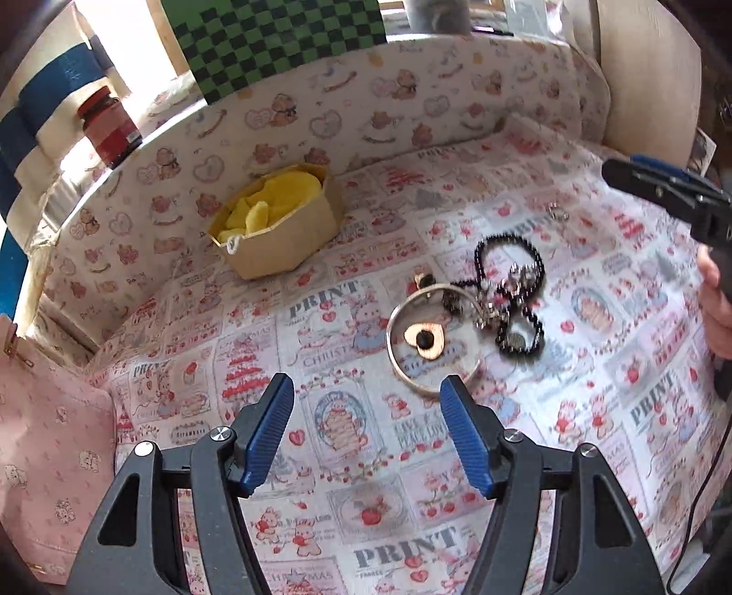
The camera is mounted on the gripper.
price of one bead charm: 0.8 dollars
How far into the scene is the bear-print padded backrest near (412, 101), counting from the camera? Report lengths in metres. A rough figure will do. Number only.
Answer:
0.25
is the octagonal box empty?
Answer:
no, there's something yellow in it
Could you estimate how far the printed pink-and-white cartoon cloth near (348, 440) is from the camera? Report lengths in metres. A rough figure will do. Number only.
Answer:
0.14
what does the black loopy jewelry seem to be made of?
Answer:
small shiny beads
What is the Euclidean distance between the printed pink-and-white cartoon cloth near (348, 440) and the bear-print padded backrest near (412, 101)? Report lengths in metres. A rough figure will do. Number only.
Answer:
0.33
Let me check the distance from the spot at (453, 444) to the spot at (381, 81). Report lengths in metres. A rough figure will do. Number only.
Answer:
0.32
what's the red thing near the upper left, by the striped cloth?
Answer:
it's a red jar with a dark red lid.
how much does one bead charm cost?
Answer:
one bead charm costs 0.8 dollars.
